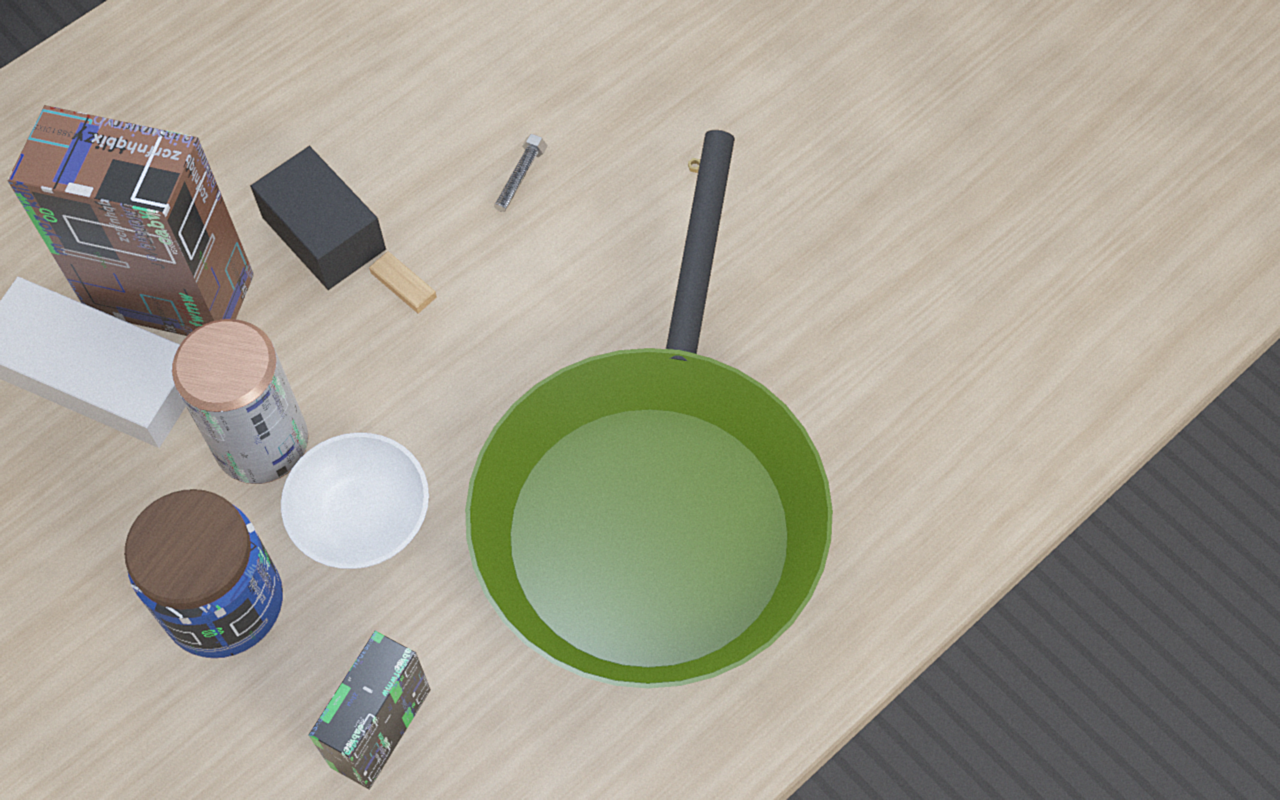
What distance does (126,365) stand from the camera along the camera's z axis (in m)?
1.186

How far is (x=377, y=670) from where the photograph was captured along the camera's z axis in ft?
3.416

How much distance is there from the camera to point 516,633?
3.567 feet

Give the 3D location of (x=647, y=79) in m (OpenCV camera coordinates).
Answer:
(0.006, -0.248, 1.333)

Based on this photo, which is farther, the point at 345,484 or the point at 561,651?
the point at 345,484

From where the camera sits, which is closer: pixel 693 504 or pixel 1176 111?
pixel 693 504

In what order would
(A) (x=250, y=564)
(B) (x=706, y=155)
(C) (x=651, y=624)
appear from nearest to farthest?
(A) (x=250, y=564) → (C) (x=651, y=624) → (B) (x=706, y=155)

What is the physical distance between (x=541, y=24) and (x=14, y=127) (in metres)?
0.412

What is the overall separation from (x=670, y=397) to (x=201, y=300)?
328 mm

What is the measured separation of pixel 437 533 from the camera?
116.6 cm

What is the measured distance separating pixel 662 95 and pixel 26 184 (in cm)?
48.0

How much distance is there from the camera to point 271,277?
125.6cm

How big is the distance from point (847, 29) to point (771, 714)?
1.824ft

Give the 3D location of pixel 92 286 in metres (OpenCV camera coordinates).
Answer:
(-0.381, -0.079, 1.199)

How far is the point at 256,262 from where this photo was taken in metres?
1.262

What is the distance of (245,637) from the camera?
43.59 inches

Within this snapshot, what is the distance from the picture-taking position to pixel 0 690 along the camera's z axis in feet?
3.674
